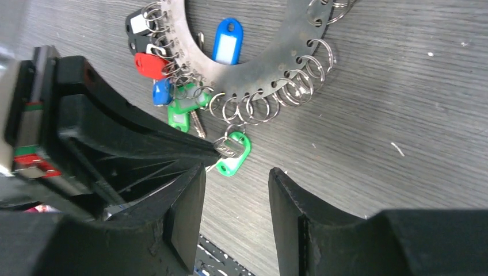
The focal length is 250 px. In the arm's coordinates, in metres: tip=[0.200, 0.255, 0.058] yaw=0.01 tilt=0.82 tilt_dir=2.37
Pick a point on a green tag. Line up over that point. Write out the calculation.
Green tag: at (229, 165)
Spot straight below the gripper: (276, 148)
Error right in the picture ≈ -0.041 m
Error up in the picture ≈ -0.024 m
Picture right, in the arm's axes = (cos(yaw), sin(yaw)) = (cos(0.01), sin(0.01)) = (1.000, 0.010)
Picture up, in the arm's axes = (-sin(yaw), cos(yaw)) = (-0.010, 1.000)
Move = error right * picture right + error up * picture up = -0.041 * (1.000, 0.010) + (-0.024) * (-0.010, 1.000) = (-0.041, -0.024) m
New position = tip + move = (0.200, 0.255) + (-0.041, -0.024) = (0.159, 0.231) m
Length of the move = sqrt((-0.041)^2 + (-0.024)^2) = 0.048 m
Already lined up (within 0.02 m)? 0.048 >= 0.02, so no
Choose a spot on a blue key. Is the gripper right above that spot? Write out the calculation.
Blue key: at (161, 88)
Spot straight below the gripper: (276, 148)
Error right in the picture ≈ -0.110 m
Error up in the picture ≈ 0.037 m
Picture right, in the arm's axes = (cos(yaw), sin(yaw)) = (cos(0.01), sin(0.01)) = (1.000, 0.010)
Picture up, in the arm's axes = (-sin(yaw), cos(yaw)) = (-0.010, 1.000)
Move = error right * picture right + error up * picture up = -0.110 * (1.000, 0.010) + 0.037 * (-0.010, 1.000) = (-0.110, 0.036) m
New position = tip + move = (0.200, 0.255) + (-0.110, 0.036) = (0.090, 0.291) m
Length of the move = sqrt((-0.110)^2 + 0.036^2) = 0.116 m
Lined up (within 0.02 m)? 0.116 >= 0.02, so no
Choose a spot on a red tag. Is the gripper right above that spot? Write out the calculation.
Red tag: at (149, 63)
Spot straight below the gripper: (276, 148)
Error right in the picture ≈ -0.126 m
Error up in the picture ≈ 0.059 m
Picture right, in the arm's axes = (cos(yaw), sin(yaw)) = (cos(0.01), sin(0.01)) = (1.000, 0.010)
Picture up, in the arm's axes = (-sin(yaw), cos(yaw)) = (-0.010, 1.000)
Move = error right * picture right + error up * picture up = -0.126 * (1.000, 0.010) + 0.059 * (-0.010, 1.000) = (-0.127, 0.058) m
New position = tip + move = (0.200, 0.255) + (-0.127, 0.058) = (0.073, 0.313) m
Length of the move = sqrt((-0.127)^2 + 0.058^2) = 0.140 m
Lined up (within 0.02 m)? 0.140 >= 0.02, so no
